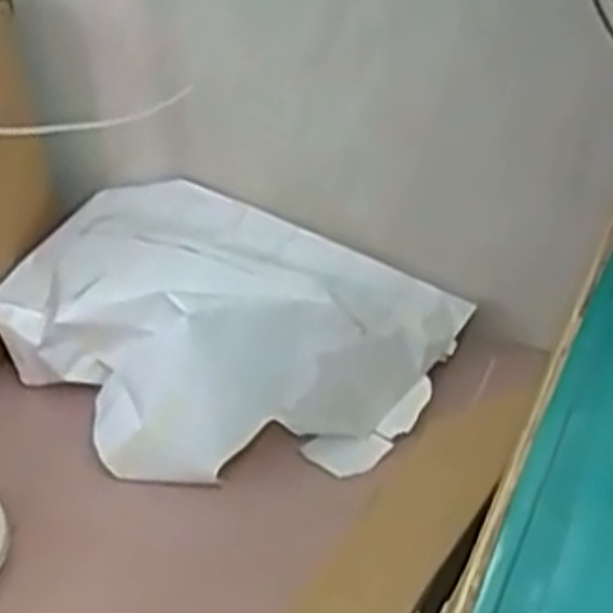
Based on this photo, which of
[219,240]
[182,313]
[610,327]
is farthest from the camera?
[219,240]

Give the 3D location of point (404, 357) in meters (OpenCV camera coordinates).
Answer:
(0.136, 0.073, 1.613)

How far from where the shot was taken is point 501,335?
190.8 cm

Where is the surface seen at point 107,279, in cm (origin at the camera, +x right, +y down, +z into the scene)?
(-28.8, -3.9, 164.0)

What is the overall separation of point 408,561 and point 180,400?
0.382 m

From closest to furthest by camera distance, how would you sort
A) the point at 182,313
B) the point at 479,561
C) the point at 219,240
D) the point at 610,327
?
the point at 479,561, the point at 610,327, the point at 182,313, the point at 219,240

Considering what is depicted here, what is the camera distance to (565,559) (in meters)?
0.449

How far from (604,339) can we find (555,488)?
0.374 ft

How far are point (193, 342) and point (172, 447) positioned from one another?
0.153 meters

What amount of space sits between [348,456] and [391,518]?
103mm

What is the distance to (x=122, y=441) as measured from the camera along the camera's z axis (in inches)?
62.74

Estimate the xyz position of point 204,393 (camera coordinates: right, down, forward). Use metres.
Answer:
(-0.142, 0.121, 1.584)

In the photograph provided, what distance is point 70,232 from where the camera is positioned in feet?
5.629

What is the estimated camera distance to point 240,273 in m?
1.635

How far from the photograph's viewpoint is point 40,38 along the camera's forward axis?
1765mm

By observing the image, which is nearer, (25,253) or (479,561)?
(479,561)

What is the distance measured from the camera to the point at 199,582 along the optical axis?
158.5 cm

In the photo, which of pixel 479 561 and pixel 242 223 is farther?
pixel 242 223

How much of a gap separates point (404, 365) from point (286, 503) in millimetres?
254

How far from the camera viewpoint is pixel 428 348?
1.694 m

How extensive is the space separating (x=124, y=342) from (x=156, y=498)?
0.734 ft

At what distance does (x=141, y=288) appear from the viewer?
1.606 metres
